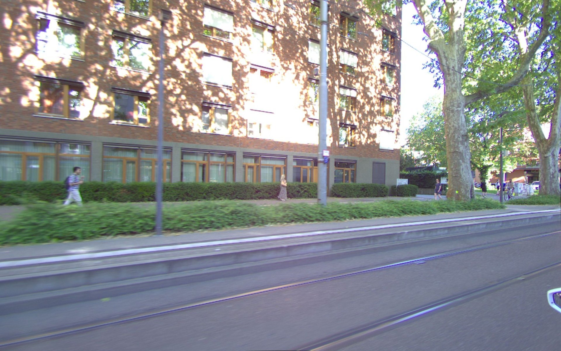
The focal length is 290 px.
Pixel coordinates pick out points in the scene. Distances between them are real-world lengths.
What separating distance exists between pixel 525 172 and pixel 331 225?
85216mm

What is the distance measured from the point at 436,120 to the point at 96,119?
65.4 metres

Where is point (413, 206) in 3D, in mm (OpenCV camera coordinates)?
(4971, 1042, 10908)

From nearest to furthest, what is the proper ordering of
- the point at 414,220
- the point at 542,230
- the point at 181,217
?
1. the point at 181,217
2. the point at 414,220
3. the point at 542,230

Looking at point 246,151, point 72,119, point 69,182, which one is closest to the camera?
point 69,182

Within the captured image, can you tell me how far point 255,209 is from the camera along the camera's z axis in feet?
25.5

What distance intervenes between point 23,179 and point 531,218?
21158 millimetres

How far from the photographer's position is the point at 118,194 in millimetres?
14484

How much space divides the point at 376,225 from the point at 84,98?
16.0 meters

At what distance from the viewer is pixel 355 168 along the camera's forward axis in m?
25.5

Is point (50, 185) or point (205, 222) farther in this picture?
point (50, 185)

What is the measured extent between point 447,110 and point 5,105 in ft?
69.0

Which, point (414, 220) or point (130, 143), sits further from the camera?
point (130, 143)

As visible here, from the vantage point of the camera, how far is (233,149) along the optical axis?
1956cm

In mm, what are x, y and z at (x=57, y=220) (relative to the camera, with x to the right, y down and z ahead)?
(-4335, 788, 5546)

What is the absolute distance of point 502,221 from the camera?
9418 millimetres

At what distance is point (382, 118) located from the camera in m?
27.2

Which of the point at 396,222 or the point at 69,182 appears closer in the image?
the point at 396,222

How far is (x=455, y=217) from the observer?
9242mm

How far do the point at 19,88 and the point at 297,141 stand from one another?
53.2 ft

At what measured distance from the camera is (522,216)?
1021 cm

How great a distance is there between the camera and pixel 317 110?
9122 millimetres

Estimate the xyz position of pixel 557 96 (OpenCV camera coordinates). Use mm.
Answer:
(16963, -4827, 17788)
